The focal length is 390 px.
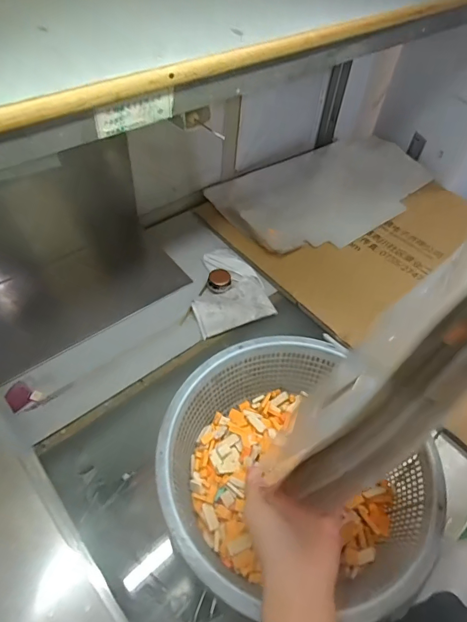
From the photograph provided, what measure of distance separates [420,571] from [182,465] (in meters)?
0.240

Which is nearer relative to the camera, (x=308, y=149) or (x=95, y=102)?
(x=95, y=102)

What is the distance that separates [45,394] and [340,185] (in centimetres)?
65.4

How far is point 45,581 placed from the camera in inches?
11.44

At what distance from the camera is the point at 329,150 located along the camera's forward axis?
87.3 cm

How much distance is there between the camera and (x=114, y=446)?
0.481 meters

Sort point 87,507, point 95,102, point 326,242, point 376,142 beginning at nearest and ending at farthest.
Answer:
point 95,102 < point 87,507 < point 326,242 < point 376,142

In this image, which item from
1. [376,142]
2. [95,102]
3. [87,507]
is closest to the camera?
[95,102]

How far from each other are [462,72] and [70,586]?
912 millimetres

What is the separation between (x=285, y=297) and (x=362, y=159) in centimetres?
42.2

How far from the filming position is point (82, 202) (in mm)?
671

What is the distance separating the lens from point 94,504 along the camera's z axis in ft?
1.427

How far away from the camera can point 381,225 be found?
2.443ft

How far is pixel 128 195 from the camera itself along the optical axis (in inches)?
26.27

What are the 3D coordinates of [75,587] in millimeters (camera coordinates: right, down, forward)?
(-116, 203, 292)

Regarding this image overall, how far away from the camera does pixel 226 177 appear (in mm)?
794

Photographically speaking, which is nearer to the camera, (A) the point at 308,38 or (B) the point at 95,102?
(B) the point at 95,102

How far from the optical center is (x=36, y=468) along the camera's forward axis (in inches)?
14.16

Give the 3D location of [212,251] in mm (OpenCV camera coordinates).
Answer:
(-37, -103, 676)

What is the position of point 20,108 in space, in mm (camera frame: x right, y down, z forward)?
(-120, -114, 222)

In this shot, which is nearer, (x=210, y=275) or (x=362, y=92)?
(x=210, y=275)

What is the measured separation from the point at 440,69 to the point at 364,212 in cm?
27.8

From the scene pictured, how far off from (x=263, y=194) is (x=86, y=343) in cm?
42.4
